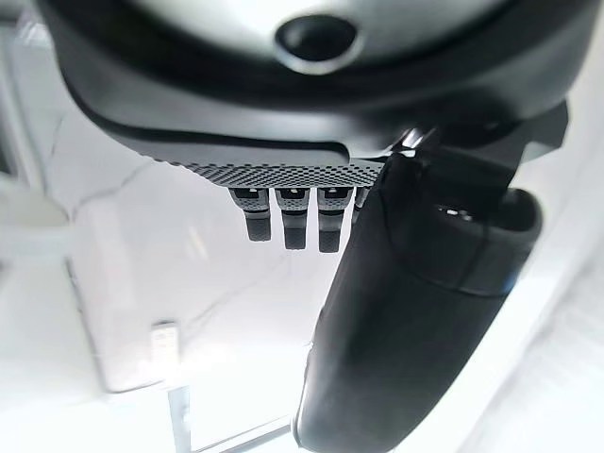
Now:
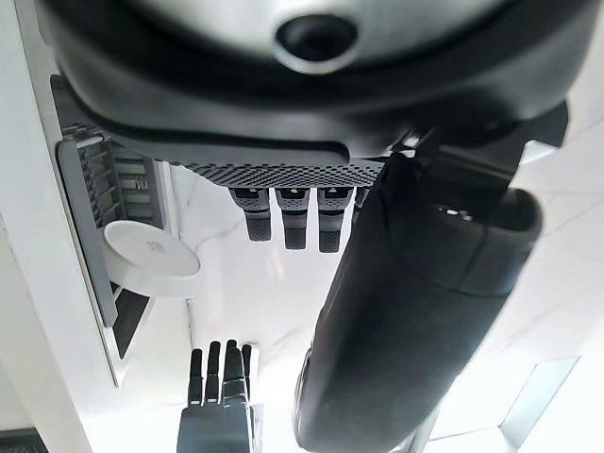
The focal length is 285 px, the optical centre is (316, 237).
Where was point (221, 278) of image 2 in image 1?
[117, 252]
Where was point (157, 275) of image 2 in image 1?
[2, 233]
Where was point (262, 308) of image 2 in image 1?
[176, 282]
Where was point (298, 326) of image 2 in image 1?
[221, 297]
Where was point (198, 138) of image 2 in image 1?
on the gripper
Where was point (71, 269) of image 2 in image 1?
out of view
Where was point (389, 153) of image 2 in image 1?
on the gripper
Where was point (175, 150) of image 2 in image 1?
on the gripper
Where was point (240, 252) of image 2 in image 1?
[138, 218]
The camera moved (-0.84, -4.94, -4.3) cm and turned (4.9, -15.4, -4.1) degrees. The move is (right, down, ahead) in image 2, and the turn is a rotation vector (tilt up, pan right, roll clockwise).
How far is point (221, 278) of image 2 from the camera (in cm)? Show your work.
Same point in image 1: (117, 252)
Lens distortion: small
Corrected for the turn = (117, 252) rotated by (-4.9, 15.4, 4.1) degrees = (213, 263)
Shift in y = 263 - 278 = -15 px
Pixels from centre = 263 - 237 = 26 px
Depth = (focal length × move down - pixels from centre × move ahead) / shift = (285 × (-4.94) - 26 × (-4.3)) / (-15) = (-1407.9 - (-111.8)) / (-15) = -1296.1 / (-15) = 86.4 cm
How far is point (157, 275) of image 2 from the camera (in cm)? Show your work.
Same point in image 1: (2, 233)
Lens distortion: small
Corrected for the turn = (2, 233) rotated by (-4.9, 15.4, 4.1) degrees = (135, 240)
Shift in y = 240 - 275 = -35 px
Pixels from centre = 240 - 237 = 3 px
Depth = (focal length × move down - pixels from centre × move ahead) / shift = (285 × (-4.94) - 3 × (-4.3)) / (-35) = (-1407.9 - (-12.9)) / (-35) = -1395 / (-35) = 39.9 cm
